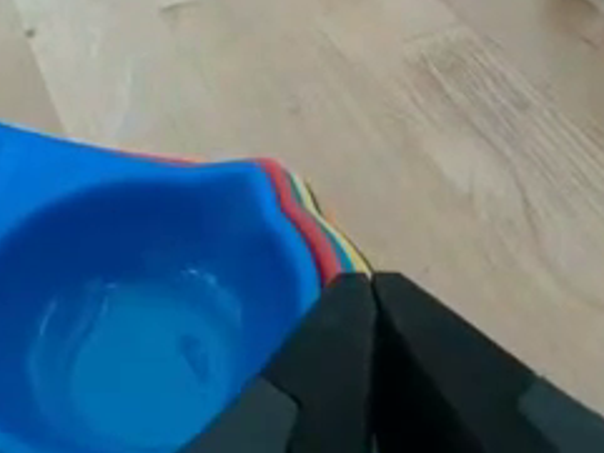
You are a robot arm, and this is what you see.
camera range to the top blue cup near (269, 276): 0.124 m
depth offset the point at (211, 41) relative to the point at (520, 191): 0.036 m
the point at (537, 309) z distance from camera: 0.198 m
the point at (254, 33) distance from lens: 0.260 m
